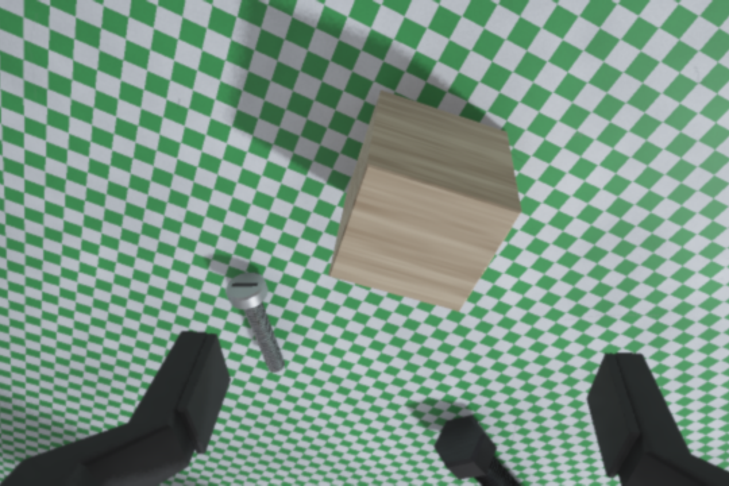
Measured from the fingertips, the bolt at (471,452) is 22.4 cm away.
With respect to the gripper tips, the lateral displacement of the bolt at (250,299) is 7.6 cm to the left.
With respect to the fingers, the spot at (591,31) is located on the right.
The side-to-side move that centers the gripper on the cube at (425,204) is 0.4 cm to the right.
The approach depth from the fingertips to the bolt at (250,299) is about 9.8 cm.
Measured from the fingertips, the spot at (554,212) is 13.4 cm away.
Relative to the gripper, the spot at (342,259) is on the left.
